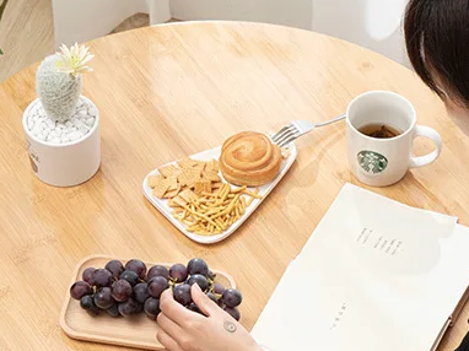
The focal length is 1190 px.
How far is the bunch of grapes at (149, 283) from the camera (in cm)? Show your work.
Edges: (69, 292), (240, 293)
True size ≈ 20.2 cm
Size in pixels = √((240 − 69)² + (293 − 292)²) = 171 px
Distance from the camera = focal length × true size / size in pixels = 1190 × 20.2 / 171 = 140.6 cm
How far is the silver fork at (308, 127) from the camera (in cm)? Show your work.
Edges: (276, 145), (344, 113)
True size ≈ 10.1 cm
Size in pixels = √((344 − 276)² + (145 − 113)²) = 75 px
Distance from the camera = focal length × true size / size in pixels = 1190 × 10.1 / 75 = 160.3 cm
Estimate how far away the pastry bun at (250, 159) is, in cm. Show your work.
Edges: (218, 159), (283, 159)
True size ≈ 8.5 cm
Size in pixels = 283 − 218 = 65 px
Distance from the camera = focal length × true size / size in pixels = 1190 × 8.5 / 65 = 155.6 cm
